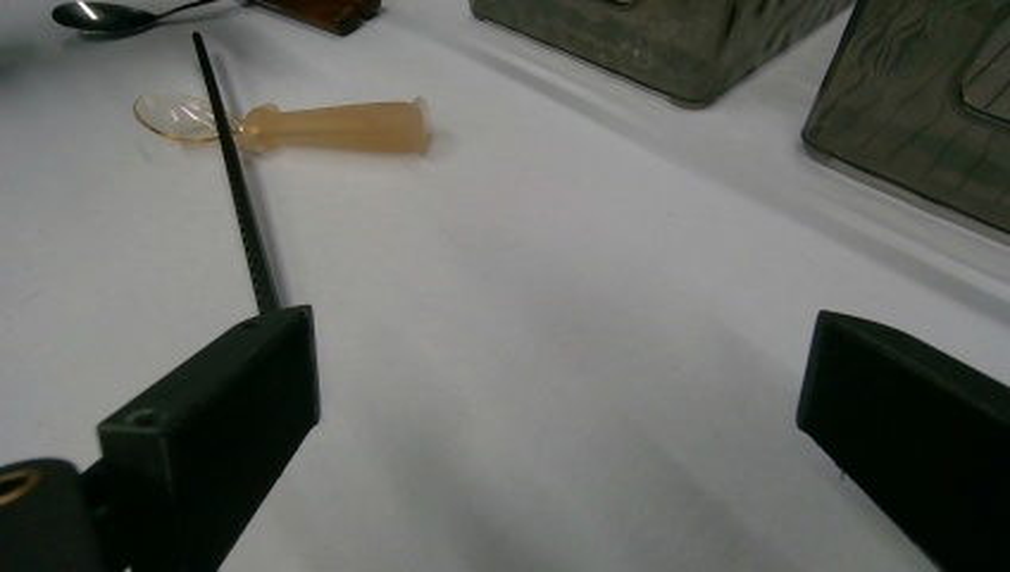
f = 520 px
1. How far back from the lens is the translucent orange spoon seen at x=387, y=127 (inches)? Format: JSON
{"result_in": 7.9}
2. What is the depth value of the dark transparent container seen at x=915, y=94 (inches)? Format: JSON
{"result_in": 6.0}
